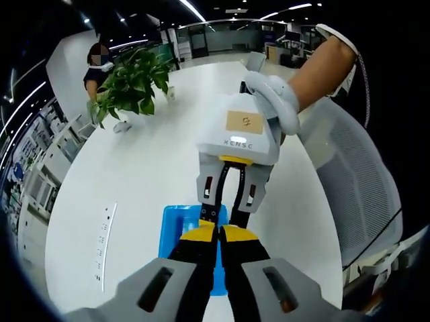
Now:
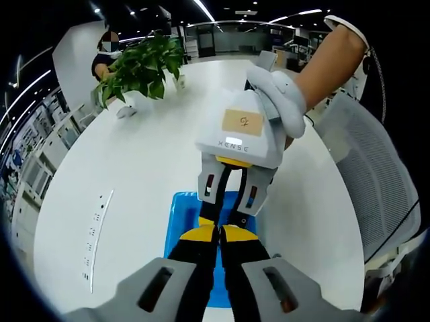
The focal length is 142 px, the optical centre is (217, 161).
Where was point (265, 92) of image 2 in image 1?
moved
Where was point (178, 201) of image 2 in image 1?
[168, 214]
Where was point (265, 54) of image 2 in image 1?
[255, 54]
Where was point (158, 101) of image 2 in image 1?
[149, 117]
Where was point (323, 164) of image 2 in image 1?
[303, 171]
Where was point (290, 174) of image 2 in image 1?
[268, 184]
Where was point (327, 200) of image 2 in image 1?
[303, 207]
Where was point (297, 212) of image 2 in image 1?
[272, 220]
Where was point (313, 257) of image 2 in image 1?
[286, 259]
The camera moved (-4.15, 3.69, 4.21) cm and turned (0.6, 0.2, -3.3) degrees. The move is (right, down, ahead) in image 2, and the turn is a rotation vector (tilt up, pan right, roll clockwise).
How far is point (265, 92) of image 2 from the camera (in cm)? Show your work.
In image 1: it moved, so can't triangulate
Estimated depth: about 8.3 cm
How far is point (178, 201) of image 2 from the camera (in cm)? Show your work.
In image 1: (168, 214)
Lens distortion: too large to triangulate
Estimated depth: about 20.8 cm
